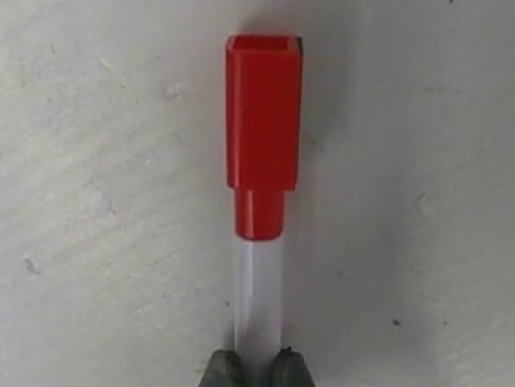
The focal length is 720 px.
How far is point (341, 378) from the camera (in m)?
0.15
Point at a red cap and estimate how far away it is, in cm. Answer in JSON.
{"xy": [262, 65], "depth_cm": 11.1}
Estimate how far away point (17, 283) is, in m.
0.14
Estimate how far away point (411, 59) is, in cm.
12.1
